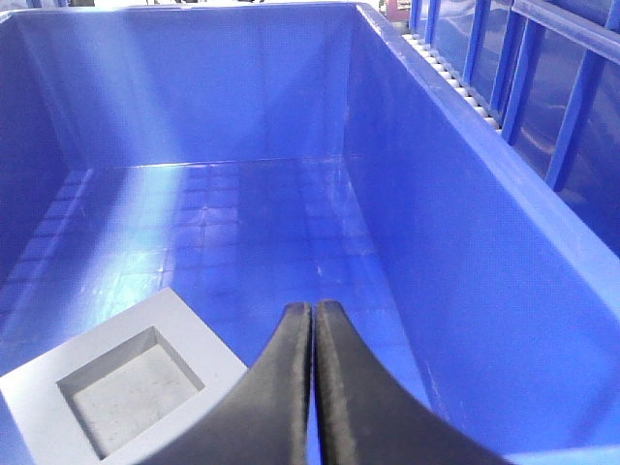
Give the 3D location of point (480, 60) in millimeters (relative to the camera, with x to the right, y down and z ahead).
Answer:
(246, -225, 694)

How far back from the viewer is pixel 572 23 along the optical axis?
40.9 centimetres

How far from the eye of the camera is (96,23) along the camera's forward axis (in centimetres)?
45.6

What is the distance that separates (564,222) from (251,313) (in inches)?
9.38

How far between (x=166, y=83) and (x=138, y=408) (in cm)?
35.6

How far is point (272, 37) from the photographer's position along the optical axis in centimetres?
48.0

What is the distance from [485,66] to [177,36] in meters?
0.431

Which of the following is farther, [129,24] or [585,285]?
[129,24]

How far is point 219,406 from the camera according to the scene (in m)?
0.073

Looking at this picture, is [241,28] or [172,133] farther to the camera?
[172,133]

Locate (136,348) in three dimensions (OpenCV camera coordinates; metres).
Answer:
(-0.089, 0.068, 0.250)

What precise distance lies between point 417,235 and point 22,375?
230 mm

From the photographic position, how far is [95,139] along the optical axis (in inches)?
20.62

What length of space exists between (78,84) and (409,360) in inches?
16.17

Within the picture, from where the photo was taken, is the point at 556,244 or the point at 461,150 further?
the point at 461,150

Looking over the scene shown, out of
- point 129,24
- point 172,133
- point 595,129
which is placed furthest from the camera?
point 172,133

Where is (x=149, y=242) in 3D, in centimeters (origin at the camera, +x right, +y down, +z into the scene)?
(-14.4, 2.3, 43.4)

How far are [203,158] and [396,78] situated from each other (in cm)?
27.6

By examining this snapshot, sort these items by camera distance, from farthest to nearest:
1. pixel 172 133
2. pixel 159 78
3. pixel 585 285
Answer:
pixel 172 133 > pixel 159 78 > pixel 585 285

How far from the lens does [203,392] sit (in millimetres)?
219

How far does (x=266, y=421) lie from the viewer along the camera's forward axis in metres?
0.068

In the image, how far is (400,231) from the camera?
0.348m

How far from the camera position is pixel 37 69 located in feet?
1.548
